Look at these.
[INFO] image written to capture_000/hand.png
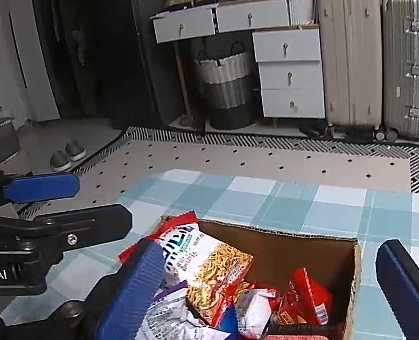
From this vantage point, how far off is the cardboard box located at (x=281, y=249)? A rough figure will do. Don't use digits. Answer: twenty-eight centimetres
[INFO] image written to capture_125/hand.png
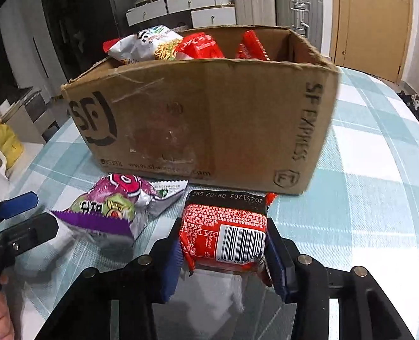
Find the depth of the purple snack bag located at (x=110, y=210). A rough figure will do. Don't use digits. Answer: ten centimetres
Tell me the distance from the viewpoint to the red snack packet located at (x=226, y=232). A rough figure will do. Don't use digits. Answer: ten centimetres
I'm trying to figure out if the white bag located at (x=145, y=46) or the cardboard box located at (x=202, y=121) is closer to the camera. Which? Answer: the cardboard box
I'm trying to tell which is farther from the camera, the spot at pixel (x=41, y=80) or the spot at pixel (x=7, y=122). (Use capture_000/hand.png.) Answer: the spot at pixel (x=41, y=80)
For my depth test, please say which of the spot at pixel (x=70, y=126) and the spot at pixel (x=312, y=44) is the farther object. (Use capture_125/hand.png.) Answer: the spot at pixel (x=312, y=44)
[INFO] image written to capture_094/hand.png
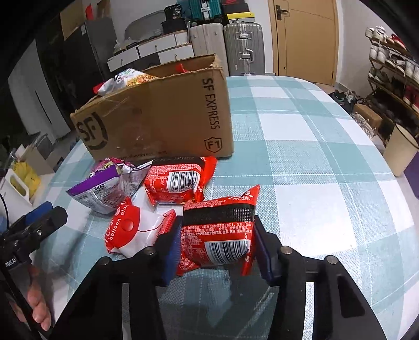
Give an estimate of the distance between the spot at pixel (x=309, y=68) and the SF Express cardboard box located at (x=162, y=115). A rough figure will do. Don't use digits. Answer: two hundred thirty-nine centimetres
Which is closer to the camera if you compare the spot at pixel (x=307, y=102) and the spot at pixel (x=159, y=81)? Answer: the spot at pixel (x=159, y=81)
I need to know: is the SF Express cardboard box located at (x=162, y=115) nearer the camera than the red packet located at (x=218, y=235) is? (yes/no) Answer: no
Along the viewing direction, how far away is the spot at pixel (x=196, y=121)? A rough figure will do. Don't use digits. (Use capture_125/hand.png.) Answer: eleven centimetres
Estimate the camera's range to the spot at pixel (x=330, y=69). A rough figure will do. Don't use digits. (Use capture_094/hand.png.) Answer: one hundred forty centimetres
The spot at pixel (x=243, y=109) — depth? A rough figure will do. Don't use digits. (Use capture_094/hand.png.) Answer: twenty-six centimetres
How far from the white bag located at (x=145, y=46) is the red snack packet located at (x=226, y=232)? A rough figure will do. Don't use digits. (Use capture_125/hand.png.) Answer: eighteen centimetres
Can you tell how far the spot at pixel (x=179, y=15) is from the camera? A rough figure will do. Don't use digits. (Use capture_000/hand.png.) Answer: one hundred sixty-eight centimetres
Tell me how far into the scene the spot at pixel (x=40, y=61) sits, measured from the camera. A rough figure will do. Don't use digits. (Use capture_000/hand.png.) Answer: two hundred fifty-three centimetres
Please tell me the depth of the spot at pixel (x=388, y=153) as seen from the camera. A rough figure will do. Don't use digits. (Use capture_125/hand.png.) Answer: fifteen centimetres
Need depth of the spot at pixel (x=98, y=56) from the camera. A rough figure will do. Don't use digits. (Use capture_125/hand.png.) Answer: one hundred sixty-four centimetres
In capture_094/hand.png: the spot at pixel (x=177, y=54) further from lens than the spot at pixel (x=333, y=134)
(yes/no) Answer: yes
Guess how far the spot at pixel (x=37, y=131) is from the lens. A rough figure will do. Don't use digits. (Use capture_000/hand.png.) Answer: two hundred eighty-six centimetres
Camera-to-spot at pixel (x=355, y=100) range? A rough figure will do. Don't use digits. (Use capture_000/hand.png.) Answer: one hundred forty-seven centimetres
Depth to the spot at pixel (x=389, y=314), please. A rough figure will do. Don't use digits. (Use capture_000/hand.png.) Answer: twenty-seven centimetres
